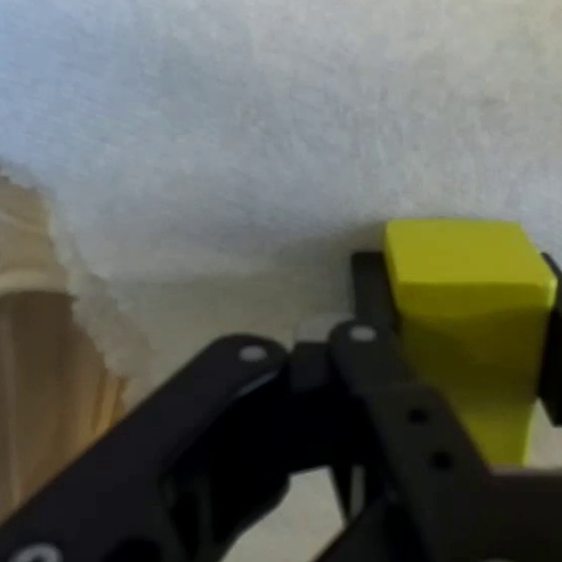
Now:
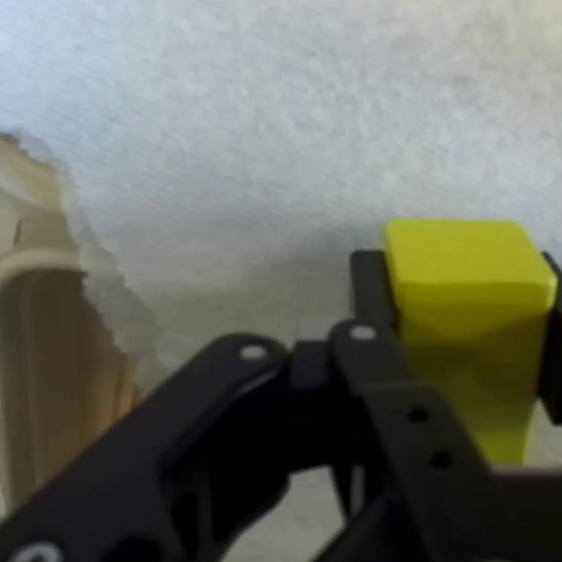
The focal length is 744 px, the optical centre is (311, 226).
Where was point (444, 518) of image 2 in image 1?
on the gripper
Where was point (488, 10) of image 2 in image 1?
[526, 28]
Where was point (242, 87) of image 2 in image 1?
[251, 105]
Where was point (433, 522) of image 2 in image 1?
on the gripper
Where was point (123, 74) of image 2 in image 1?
[116, 90]
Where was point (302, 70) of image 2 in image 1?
[319, 88]
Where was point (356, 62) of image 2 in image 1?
[378, 80]
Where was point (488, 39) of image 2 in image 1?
[524, 59]
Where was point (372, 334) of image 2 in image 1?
on the gripper
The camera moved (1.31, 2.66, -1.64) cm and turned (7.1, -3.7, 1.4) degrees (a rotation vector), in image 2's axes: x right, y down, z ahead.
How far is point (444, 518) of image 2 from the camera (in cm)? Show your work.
In image 1: it moves with the camera, so can't triangulate
Estimated depth ≈ 7.7 cm
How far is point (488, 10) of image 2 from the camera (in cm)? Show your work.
In image 1: (526, 28)
Lens distortion: small
Corrected for the turn = (526, 28) rotated by (-7.1, 3.7, -1.4) degrees = (569, 115)
Parallax in y = 115 − 10 = 105 px
Pixels from centre = 115 − 226 = -111 px
Depth = (focal length × move down − pixels from centre × move ahead) / parallax = (744 × 2.66 − (-111) × (-1.64)) / 105 = (1979.04 − 182.04) / 105 = 1797 / 105 = 17.1 cm
